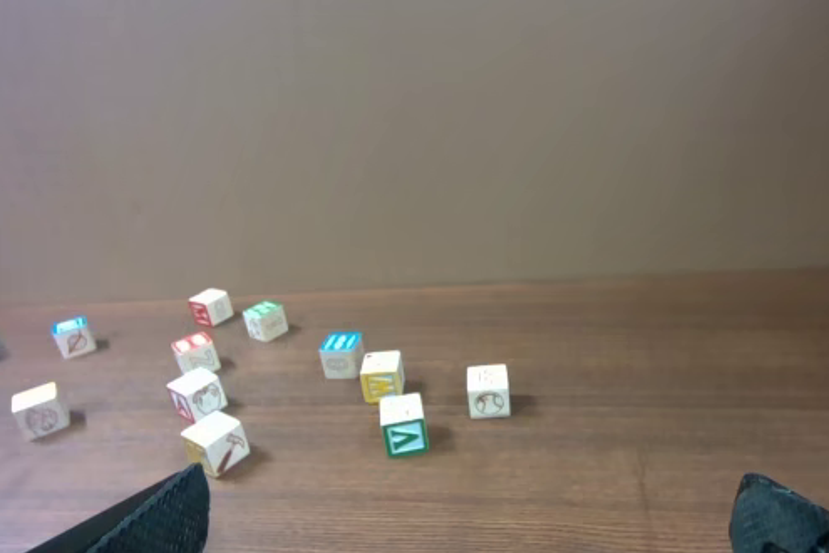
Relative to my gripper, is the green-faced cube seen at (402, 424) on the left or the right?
left

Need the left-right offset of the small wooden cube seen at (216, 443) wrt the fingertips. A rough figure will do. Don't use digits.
seventeen centimetres left

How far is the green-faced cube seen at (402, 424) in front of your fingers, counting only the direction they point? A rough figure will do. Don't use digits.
twenty-three centimetres

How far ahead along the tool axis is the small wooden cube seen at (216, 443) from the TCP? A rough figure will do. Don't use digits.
twenty-two centimetres

